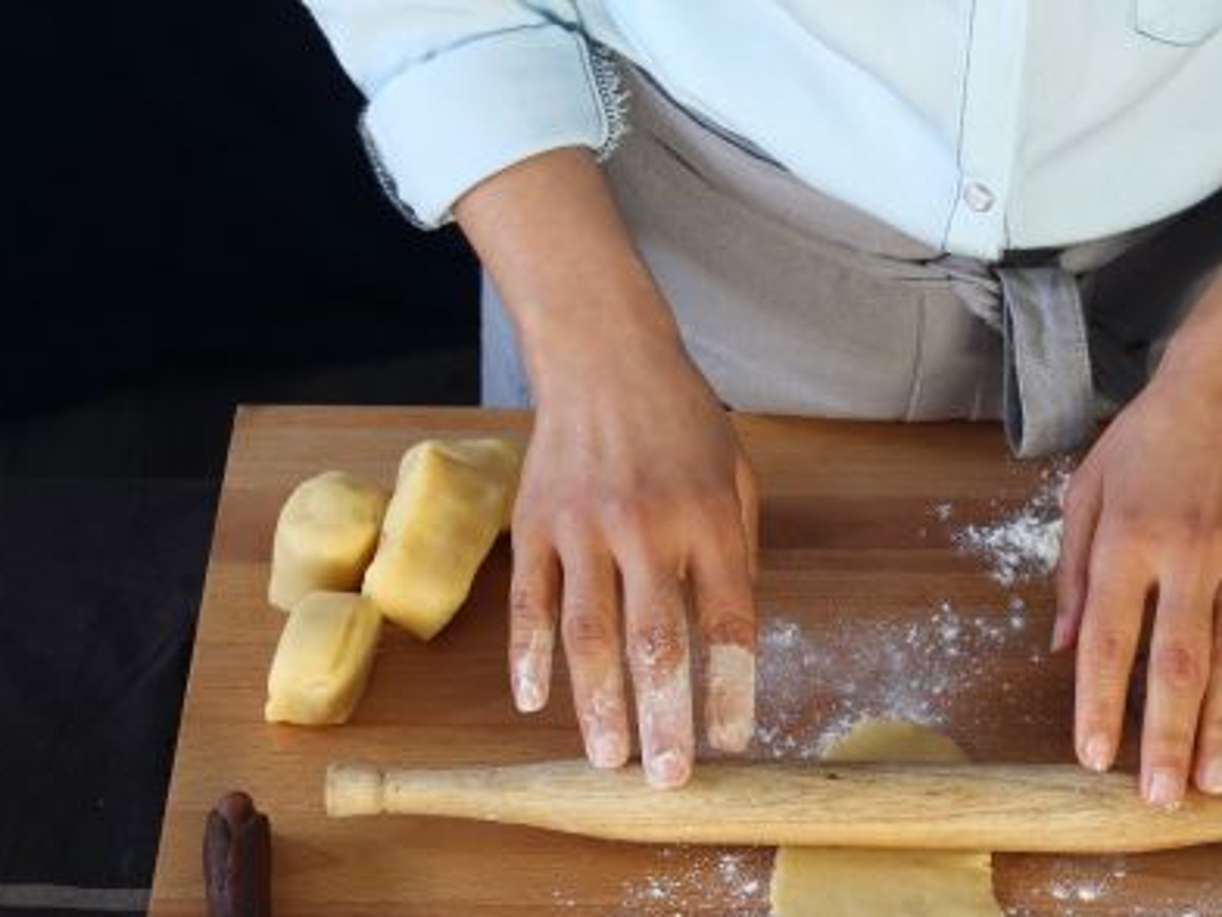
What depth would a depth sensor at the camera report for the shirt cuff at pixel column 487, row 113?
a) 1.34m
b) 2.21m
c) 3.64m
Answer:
a
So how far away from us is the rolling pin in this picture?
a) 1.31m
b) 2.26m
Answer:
a
